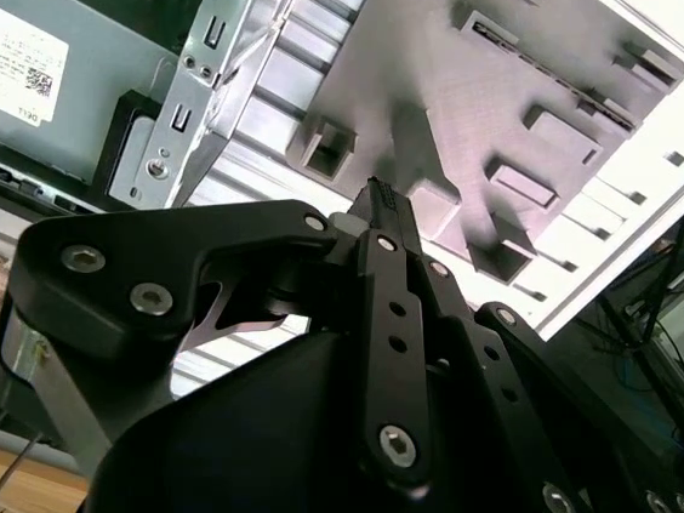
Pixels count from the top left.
<question>Is it the case that point 564,124 is closer to the camera than point 301,366? Answer in JSON.</question>
<answer>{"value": false}</answer>
<question>What distance separates point 125,113 from the camera? [inches] Answer in JSON.</question>
<answer>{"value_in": 7.7}</answer>
<question>Estimate the distance between the camera and point 323,255. [inches] Answer in JSON.</question>
<answer>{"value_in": 4.5}</answer>
